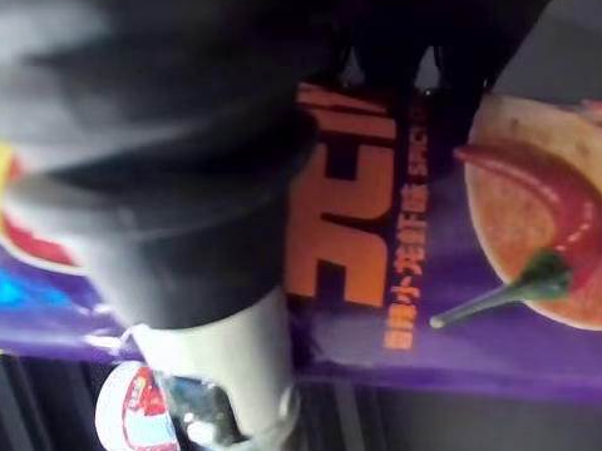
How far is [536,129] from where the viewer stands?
0.253 ft

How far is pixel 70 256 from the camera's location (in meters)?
0.081

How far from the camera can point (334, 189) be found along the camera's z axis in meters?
0.079

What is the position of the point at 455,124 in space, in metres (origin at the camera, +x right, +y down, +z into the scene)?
(0.033, -0.022, 0.080)

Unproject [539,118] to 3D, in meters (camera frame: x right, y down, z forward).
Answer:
(0.051, -0.023, 0.078)

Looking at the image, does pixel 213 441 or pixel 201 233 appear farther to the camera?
pixel 213 441

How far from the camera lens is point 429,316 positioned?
7.7 centimetres

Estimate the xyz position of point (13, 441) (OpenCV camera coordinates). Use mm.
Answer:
(-335, 252, 459)

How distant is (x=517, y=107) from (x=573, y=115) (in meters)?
0.012

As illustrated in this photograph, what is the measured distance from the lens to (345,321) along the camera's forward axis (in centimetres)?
7.9

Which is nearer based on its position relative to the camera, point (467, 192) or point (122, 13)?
point (122, 13)

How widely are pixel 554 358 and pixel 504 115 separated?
52 mm

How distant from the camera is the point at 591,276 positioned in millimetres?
73

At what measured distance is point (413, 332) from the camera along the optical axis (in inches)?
3.05

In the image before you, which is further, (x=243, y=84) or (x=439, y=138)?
(x=439, y=138)

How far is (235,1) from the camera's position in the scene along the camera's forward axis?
0.145 feet

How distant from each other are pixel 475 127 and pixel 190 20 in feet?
0.201

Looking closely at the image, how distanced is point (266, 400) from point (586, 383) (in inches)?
2.62

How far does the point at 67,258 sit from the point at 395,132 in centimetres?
7.4

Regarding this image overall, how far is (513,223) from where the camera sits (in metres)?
0.074
